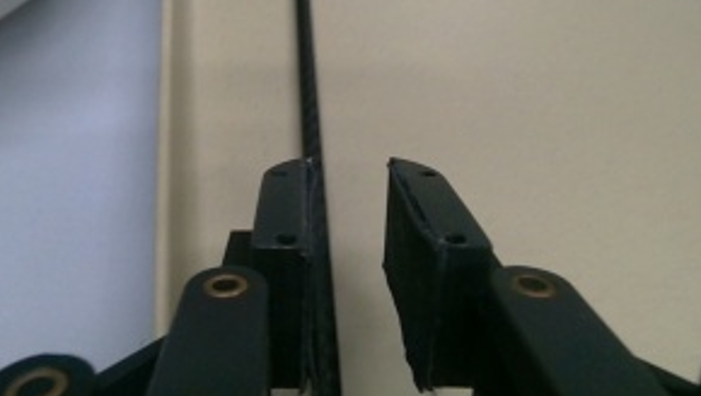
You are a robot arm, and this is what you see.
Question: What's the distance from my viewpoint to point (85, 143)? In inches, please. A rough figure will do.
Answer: I'd say 5 in.

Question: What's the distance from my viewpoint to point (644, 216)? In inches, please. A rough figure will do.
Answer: I'd say 6 in.

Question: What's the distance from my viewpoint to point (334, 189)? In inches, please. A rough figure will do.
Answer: I'd say 5 in.

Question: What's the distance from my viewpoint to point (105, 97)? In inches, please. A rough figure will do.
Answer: I'd say 5 in.

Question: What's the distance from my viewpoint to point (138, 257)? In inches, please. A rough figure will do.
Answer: I'd say 4 in.

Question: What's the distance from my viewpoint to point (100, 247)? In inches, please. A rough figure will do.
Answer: I'd say 4 in.

